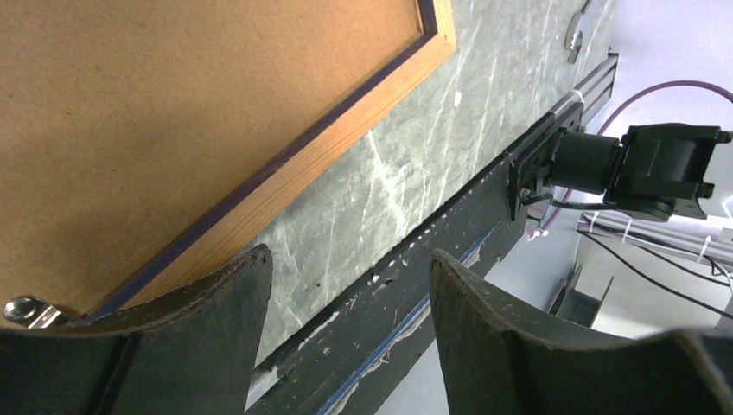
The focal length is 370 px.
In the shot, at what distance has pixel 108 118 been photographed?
10.1cm

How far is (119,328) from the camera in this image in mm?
69

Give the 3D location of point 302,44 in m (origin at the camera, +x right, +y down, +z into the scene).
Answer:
(-0.024, -0.062, 0.140)

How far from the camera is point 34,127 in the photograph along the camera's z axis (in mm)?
91

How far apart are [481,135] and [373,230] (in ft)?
0.44

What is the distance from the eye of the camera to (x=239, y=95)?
12.7 centimetres

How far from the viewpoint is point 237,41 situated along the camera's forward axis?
0.399 ft

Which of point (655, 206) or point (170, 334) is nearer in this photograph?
point (170, 334)

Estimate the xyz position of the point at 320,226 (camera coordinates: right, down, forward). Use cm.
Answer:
(-2.3, 0.8, 18.9)

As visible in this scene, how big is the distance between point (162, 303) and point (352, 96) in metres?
0.11

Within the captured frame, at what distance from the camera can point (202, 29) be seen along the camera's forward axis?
11.3 cm

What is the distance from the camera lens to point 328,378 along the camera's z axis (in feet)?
0.75

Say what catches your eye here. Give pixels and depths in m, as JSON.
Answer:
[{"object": "black rail", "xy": [404, 292], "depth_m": 0.271}, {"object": "small metal clip", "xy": [25, 309], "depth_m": 0.099}]

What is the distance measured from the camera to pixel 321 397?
0.23 m

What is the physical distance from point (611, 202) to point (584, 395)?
0.39 m

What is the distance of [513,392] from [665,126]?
39.2 cm

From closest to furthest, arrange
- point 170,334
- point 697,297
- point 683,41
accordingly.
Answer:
point 170,334 → point 683,41 → point 697,297

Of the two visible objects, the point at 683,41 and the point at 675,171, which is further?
the point at 683,41
